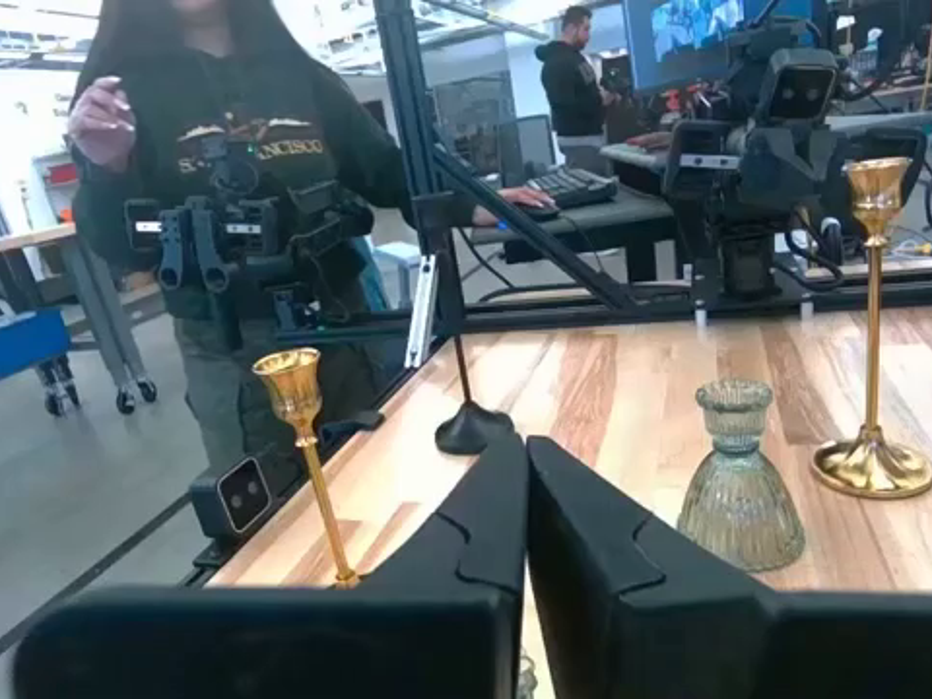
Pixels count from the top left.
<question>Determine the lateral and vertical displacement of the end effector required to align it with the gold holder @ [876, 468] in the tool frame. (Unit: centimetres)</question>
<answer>24.7 centimetres to the right, then 15.1 centimetres down.</answer>
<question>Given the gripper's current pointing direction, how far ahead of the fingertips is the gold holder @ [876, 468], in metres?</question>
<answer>Around 0.250 metres.</answer>
